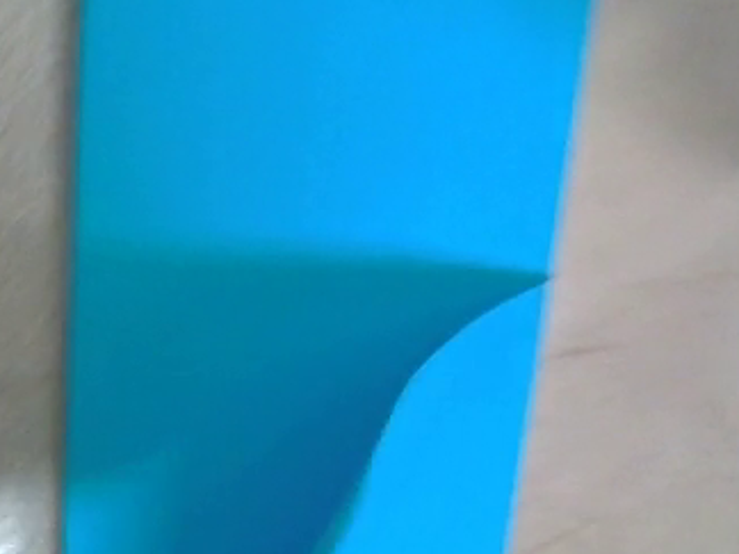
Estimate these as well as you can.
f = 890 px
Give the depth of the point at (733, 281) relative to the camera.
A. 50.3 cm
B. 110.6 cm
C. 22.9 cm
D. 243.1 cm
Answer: C
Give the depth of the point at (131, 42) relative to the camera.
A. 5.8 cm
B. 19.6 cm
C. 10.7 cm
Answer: C
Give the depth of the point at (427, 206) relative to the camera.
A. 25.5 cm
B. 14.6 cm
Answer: B
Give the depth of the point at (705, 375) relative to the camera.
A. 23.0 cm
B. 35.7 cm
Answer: A
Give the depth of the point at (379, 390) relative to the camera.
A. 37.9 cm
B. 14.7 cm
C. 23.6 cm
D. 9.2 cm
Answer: B
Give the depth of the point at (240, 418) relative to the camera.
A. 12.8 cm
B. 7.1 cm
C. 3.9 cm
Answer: A
